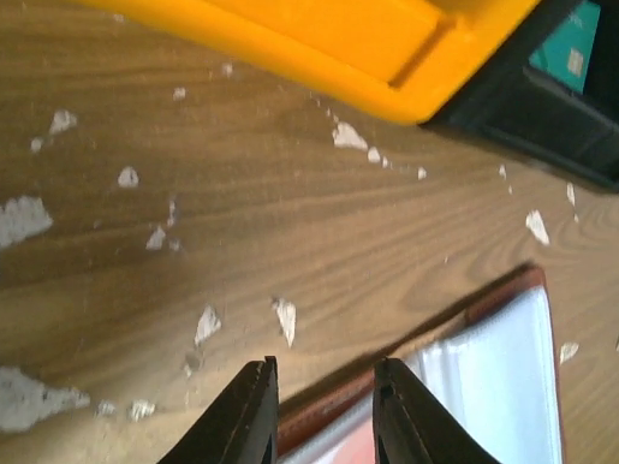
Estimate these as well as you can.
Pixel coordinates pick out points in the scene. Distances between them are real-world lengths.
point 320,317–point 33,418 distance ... 7.7 centimetres
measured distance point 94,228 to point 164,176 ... 2.0 centimetres
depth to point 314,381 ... 14.5 centimetres
